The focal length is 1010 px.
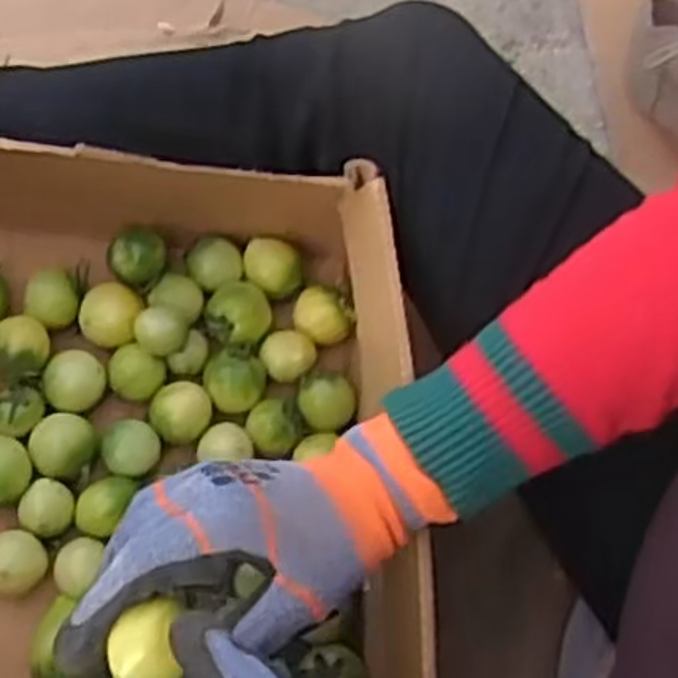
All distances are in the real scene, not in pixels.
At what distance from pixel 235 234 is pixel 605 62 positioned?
40.2cm

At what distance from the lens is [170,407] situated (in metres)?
0.554

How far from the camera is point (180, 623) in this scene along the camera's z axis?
1.265 ft

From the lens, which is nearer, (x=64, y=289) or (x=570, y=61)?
(x=64, y=289)

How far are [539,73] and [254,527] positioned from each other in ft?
1.715

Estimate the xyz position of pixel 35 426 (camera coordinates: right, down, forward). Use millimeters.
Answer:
(-161, 46, 538)

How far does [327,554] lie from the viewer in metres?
0.418

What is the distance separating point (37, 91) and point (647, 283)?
0.377 meters

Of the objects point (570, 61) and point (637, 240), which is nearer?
point (637, 240)

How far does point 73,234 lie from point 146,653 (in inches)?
11.11

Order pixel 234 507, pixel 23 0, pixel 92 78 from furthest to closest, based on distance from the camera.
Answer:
pixel 23 0 → pixel 92 78 → pixel 234 507

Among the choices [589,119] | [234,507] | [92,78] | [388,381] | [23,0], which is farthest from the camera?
[589,119]

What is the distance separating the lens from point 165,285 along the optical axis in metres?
0.577

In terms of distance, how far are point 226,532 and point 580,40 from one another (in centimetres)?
57.3

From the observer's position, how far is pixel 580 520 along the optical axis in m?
0.559

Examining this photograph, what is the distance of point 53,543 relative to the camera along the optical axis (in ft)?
1.744

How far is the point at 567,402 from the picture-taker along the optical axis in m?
0.445

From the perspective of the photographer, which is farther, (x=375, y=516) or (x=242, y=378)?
(x=242, y=378)

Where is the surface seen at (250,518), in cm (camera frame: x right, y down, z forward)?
(-3.6, 6.9, 40.8)

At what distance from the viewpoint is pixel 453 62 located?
21.51 inches

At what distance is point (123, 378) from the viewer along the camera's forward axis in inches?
22.00

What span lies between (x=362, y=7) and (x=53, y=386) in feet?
1.424

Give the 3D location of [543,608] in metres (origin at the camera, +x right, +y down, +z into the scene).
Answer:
(0.111, 0.145, 0.596)
